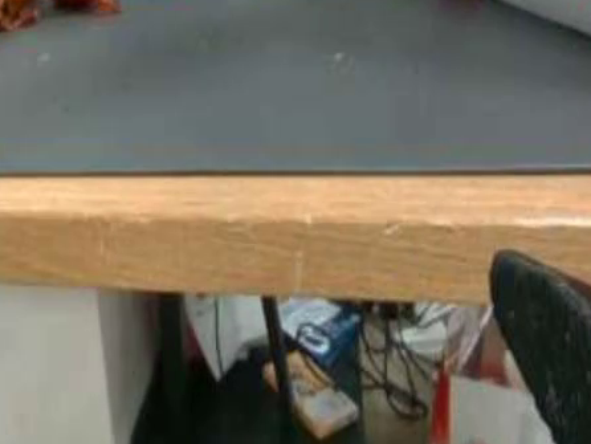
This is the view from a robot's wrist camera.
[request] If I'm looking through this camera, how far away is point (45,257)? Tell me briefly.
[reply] In camera coordinates, point (45,257) has a depth of 0.215 m.
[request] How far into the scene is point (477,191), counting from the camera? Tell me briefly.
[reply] The depth at point (477,191) is 0.219 m.
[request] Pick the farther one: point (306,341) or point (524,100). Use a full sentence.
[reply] Of the two, point (306,341) and point (524,100), the farther is point (306,341).
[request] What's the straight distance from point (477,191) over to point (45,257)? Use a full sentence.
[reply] Measured point to point, point (477,191) and point (45,257) are 0.145 m apart.
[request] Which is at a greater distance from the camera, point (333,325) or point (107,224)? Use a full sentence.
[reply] Looking at point (333,325) and point (107,224), the one further back is point (333,325).
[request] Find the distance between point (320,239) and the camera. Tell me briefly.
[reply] From the lens, point (320,239) is about 0.208 m away.
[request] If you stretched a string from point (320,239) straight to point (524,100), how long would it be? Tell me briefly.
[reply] Straight-line distance, point (320,239) to point (524,100): 0.124 m.
